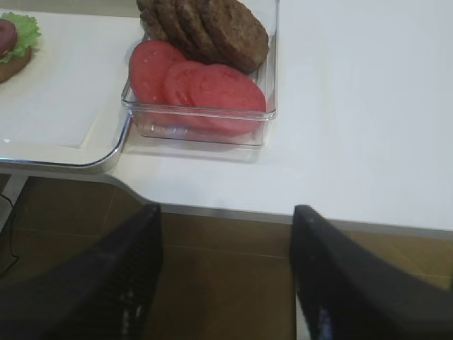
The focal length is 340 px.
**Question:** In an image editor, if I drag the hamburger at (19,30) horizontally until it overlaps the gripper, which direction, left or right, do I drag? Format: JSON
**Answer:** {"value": "right"}

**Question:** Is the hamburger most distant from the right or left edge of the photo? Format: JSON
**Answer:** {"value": "right"}

